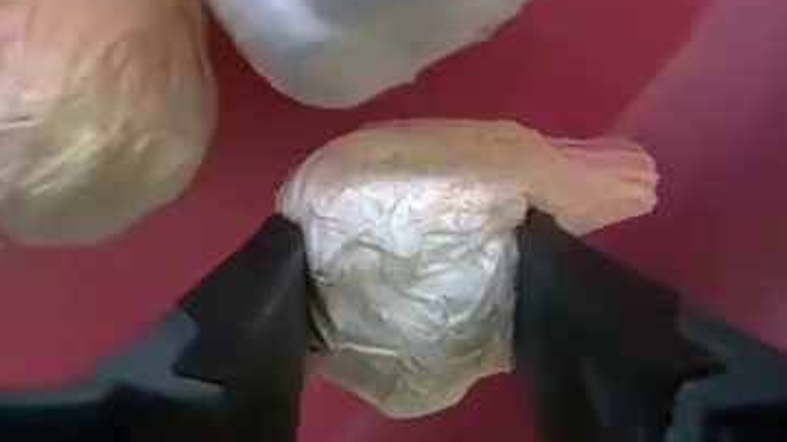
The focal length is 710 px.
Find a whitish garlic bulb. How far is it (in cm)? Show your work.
Position in the image: (407, 200)
Edge pixels: (449, 120), (511, 362)
Span in pixels = sqrt((511 - 449)**2 + (362 - 120)**2) = 250 px
Physical span ~ 3.7 cm
Distance = focal length * physical span / span in pixels = 710 * 3.7 / 250 = 10.5 cm
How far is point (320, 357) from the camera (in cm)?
10.1
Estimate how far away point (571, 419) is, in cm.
8.1
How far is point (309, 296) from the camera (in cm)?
9.9
